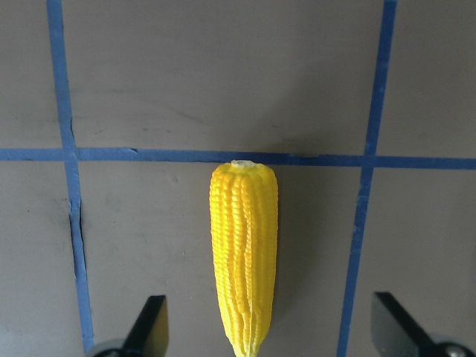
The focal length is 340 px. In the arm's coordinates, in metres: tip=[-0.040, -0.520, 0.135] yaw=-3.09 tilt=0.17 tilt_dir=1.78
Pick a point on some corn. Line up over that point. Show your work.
Corn: at (243, 186)
Going straight down, the gripper lands at: (254, 227)
Gap right in the image ≈ -0.007 m
Gap up in the image ≈ 0.029 m
Image right, in the arm's axes = (cos(yaw), sin(yaw)) = (cos(-3.09), sin(-3.09)) = (-0.999, -0.052)
Image up, in the arm's axes = (-sin(yaw), cos(yaw)) = (0.052, -0.999)
Move = gap right * image right + gap up * image up = -0.007 * (-0.999, -0.052) + 0.029 * (0.052, -0.999) = (0.009, -0.029) m
Target = tip + move = (-0.040, -0.520) + (0.009, -0.029) = (-0.031, -0.549) m
Length of the move = sqrt(0.009^2 + (-0.029)^2) = 0.030 m
Already lined up (within 0.02 m)? 0.030 >= 0.02, so no
